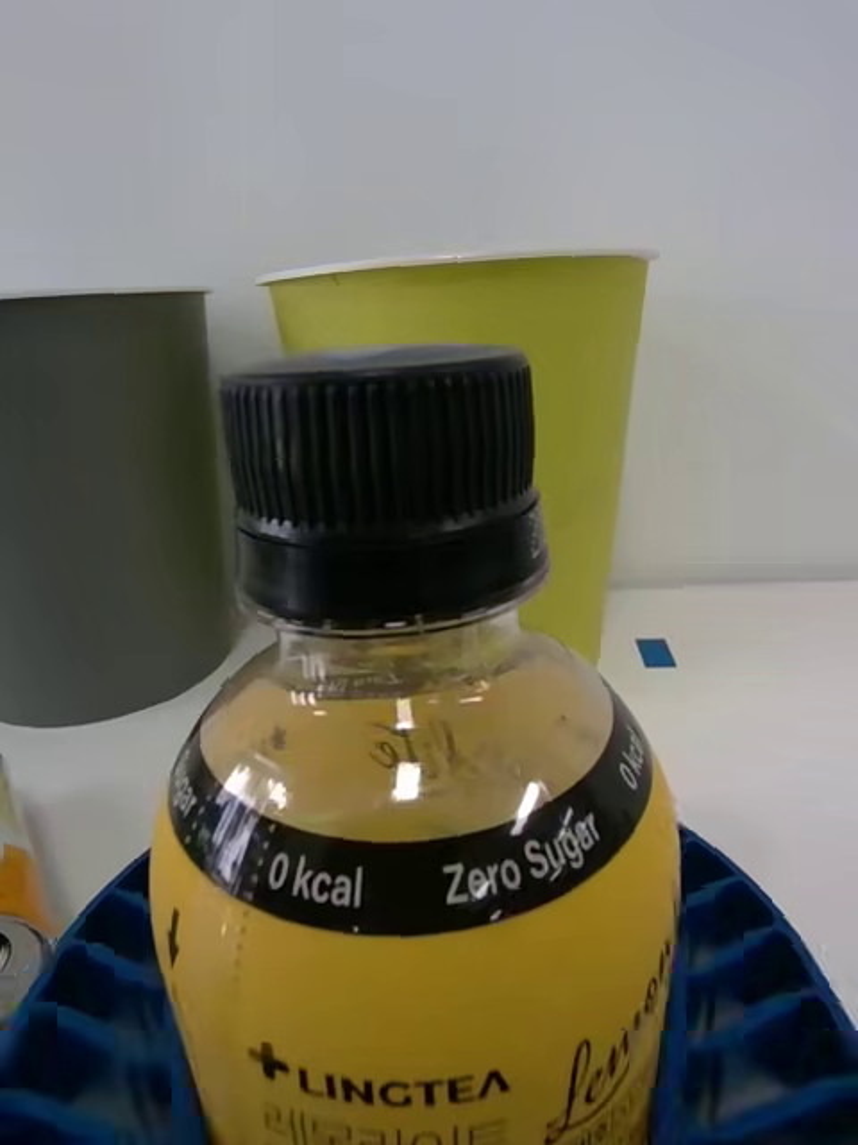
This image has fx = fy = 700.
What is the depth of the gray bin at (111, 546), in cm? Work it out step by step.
True span ~ 22.9 cm
Edge pixels: (115, 294), (115, 714)
Span in pixels = 714 - 294 = 420 px
Depth = focal length * true span / span in pixels = 700 * 22.9 / 420 = 38.2 cm
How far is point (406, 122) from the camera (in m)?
0.415
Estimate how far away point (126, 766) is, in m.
0.362
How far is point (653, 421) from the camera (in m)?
0.481
